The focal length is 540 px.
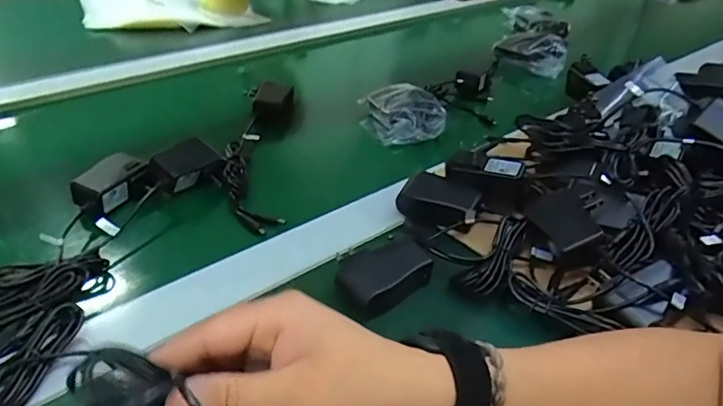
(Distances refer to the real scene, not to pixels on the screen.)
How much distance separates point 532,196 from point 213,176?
31.6 centimetres

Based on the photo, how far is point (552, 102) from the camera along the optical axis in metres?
0.906

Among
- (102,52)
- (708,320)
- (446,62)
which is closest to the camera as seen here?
(708,320)

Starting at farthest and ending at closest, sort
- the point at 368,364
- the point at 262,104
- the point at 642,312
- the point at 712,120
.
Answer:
the point at 262,104
the point at 712,120
the point at 642,312
the point at 368,364

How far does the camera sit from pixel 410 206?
1.645 feet

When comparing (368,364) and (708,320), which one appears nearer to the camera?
(368,364)

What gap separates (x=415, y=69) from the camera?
5.085 ft

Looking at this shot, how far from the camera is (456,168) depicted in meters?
0.515

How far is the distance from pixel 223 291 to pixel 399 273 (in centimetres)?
14.8

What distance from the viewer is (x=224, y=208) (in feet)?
1.837

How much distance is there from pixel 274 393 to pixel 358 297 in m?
0.198

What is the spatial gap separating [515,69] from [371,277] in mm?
584

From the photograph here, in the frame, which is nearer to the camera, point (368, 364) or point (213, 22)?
point (368, 364)

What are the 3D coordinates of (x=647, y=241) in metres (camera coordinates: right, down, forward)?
(0.234, 0.031, 0.445)

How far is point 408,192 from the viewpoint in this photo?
19.59 inches

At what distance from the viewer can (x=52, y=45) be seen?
1.009m

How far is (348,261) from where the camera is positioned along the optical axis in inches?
17.11

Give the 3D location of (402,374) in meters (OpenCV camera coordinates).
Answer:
(0.017, 0.073, 0.230)

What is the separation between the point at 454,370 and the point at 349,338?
0.175ft

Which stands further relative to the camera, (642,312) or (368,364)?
(642,312)

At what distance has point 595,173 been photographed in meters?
0.476

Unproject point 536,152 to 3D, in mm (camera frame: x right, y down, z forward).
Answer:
(174, -50, 539)

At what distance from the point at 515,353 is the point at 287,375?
12.4 centimetres
